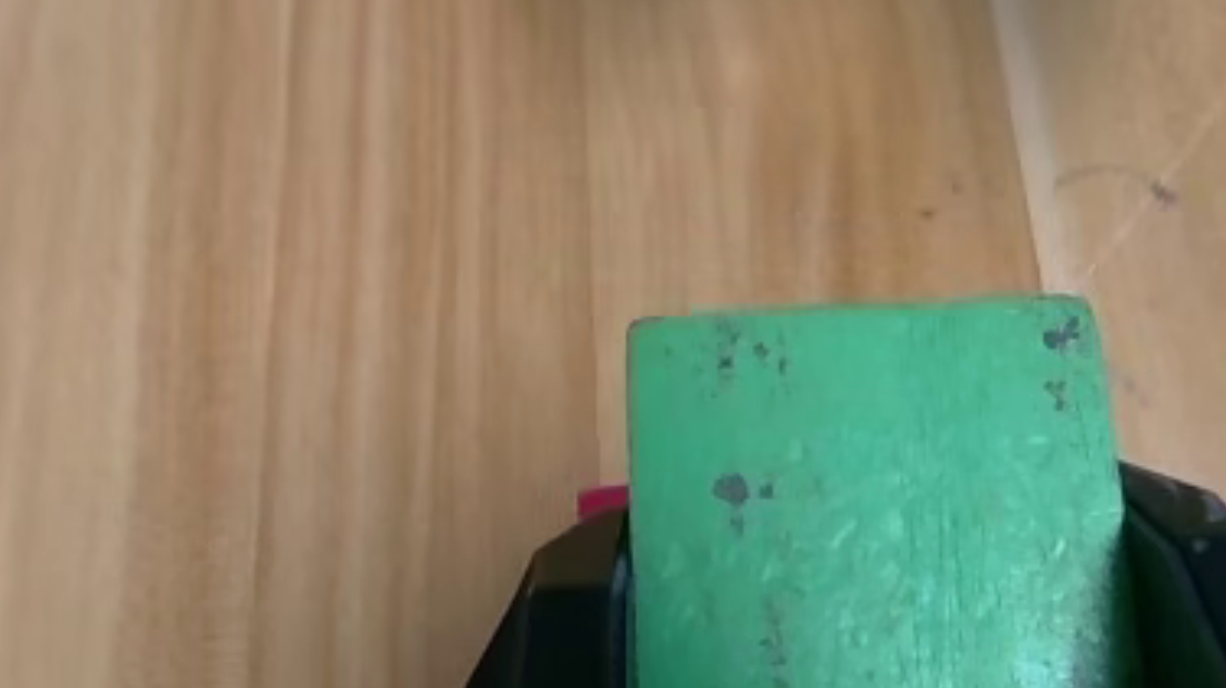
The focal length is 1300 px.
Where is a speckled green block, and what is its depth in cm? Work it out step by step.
Position in the image: (875, 490)
Opposite edges: (638, 557), (1120, 534)
Span in pixels = √((1120 - 638)² + (557 - 534)²) = 483 px
Physical span ≈ 4.1 cm
Depth = focal length · physical span / span in pixels = 1300 · 4.1 / 483 = 11.0 cm
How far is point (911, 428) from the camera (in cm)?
11.3
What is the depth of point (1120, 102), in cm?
24.5
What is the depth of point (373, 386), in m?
0.228
